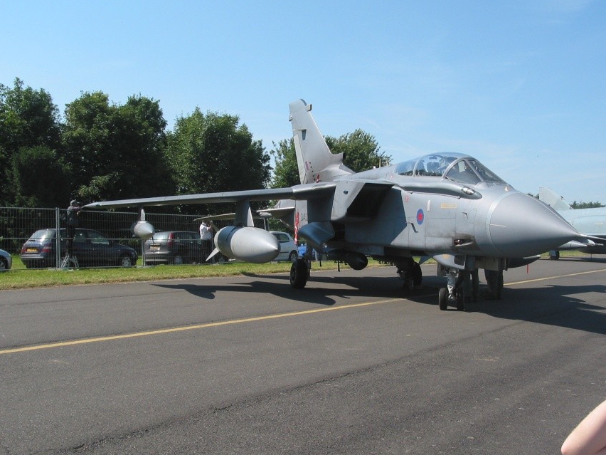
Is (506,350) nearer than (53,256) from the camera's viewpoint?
Yes

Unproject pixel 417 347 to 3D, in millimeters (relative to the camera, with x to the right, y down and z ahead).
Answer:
(1469, 1536, 6770)

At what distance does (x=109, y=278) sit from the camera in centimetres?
1447

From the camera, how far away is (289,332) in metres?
7.54

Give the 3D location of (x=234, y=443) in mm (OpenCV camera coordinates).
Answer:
(-466, 1467, 3609)

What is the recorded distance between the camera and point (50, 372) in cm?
529

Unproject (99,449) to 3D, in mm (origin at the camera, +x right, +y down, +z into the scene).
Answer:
(-1316, 1440, 3469)

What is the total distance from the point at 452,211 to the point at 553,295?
5.42 metres

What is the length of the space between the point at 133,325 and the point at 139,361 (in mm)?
2186

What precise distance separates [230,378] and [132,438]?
1587 millimetres

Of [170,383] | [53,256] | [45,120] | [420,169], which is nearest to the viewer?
[170,383]

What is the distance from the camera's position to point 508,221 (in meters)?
8.16

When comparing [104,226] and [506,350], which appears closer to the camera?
[506,350]

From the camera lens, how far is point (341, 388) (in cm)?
493

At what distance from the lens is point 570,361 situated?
6.19 m

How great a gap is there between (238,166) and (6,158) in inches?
725

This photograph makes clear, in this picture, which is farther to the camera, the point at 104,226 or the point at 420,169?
the point at 104,226

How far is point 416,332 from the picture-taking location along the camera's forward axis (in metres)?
7.78

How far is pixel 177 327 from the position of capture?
7.77 m

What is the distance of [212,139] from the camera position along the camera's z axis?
158 feet

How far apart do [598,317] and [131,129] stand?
40.0 metres

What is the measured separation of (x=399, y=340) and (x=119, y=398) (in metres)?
3.93

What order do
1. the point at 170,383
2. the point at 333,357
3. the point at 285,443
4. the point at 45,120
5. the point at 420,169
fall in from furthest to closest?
the point at 45,120 > the point at 420,169 > the point at 333,357 > the point at 170,383 > the point at 285,443
